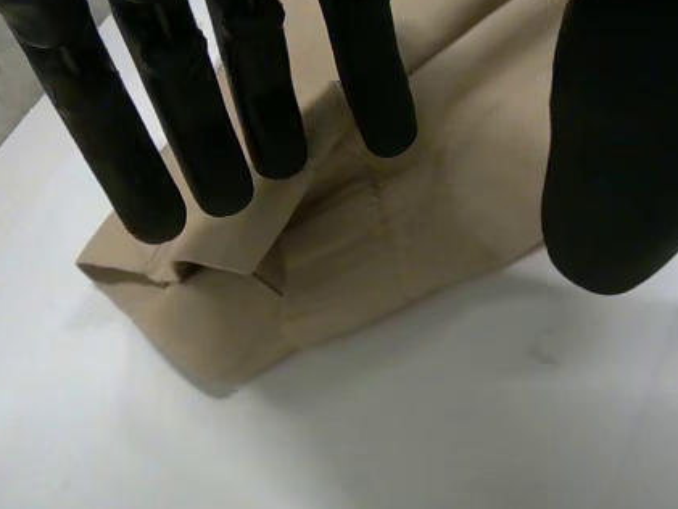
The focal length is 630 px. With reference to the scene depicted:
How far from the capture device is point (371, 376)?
160 millimetres

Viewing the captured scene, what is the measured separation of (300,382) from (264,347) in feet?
0.064

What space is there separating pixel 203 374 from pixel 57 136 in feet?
1.060

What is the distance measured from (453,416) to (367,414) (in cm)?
2.2

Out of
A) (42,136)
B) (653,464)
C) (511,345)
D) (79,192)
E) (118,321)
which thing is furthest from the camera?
(42,136)

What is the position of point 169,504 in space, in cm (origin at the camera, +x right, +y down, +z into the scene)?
(-4.7, 6.9, 17.3)

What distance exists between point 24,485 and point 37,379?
50 mm

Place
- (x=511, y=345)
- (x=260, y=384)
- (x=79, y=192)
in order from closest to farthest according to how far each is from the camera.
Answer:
(x=511, y=345) < (x=260, y=384) < (x=79, y=192)

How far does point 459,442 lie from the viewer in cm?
13.8

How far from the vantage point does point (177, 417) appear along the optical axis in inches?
7.58

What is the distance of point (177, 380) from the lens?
0.203 m

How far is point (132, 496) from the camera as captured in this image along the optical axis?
0.183 m

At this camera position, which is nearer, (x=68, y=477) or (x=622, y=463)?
(x=622, y=463)

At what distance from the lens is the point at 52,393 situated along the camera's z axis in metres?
0.243

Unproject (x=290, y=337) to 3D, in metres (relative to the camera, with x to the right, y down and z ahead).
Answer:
(-0.014, 0.024, 0.183)

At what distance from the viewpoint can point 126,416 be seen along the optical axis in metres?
0.208

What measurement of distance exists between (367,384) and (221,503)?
0.050 meters

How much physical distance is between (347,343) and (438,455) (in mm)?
43

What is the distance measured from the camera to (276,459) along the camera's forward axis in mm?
161

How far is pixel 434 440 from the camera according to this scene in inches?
5.56

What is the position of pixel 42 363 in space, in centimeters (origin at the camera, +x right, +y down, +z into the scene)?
(-12.3, 4.5, 26.2)

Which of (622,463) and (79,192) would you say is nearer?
(622,463)

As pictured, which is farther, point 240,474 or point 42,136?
point 42,136
